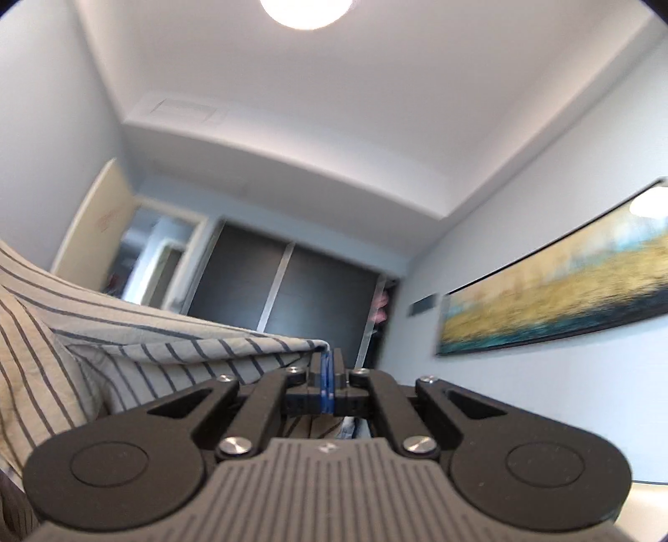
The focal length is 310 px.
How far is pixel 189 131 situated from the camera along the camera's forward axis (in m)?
2.001

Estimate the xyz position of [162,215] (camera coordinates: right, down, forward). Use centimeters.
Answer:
(-158.9, -57.6, 267.0)

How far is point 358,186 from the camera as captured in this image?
210.6 centimetres

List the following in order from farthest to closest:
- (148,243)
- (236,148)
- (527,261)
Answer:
(148,243) > (236,148) > (527,261)

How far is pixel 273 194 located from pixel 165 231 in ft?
5.707

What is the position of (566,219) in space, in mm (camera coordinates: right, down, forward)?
(998, -236, 1006)

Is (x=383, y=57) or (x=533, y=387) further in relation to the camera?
(x=383, y=57)

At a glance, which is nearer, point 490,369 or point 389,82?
point 490,369

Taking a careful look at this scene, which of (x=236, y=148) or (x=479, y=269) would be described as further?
(x=236, y=148)

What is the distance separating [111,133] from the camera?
1897mm

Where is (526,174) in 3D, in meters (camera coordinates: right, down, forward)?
(1.094, -0.559, 1.399)

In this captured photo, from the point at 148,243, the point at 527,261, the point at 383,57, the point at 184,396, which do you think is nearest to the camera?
the point at 184,396

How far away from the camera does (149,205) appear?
2.584 m

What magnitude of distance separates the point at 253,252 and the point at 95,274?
1.452m

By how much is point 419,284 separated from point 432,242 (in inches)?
14.34

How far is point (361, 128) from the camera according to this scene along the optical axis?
2.024m

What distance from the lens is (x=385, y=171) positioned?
2151mm

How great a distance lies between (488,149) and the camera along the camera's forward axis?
1720mm

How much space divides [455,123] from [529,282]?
117.8cm

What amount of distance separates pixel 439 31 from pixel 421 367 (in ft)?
6.566

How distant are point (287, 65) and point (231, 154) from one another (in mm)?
781

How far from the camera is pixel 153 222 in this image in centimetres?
327.9

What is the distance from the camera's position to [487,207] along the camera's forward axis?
5.720 ft
